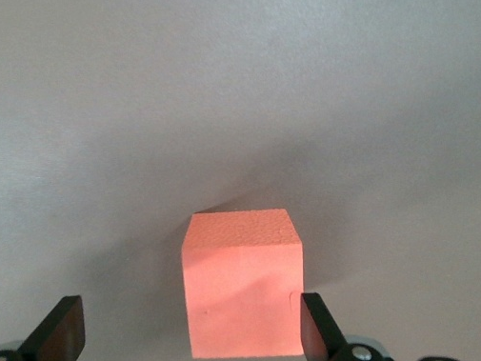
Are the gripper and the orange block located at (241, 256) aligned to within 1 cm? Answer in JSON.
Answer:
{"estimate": false}
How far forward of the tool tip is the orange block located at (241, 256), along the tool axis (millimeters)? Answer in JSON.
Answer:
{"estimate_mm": 14}
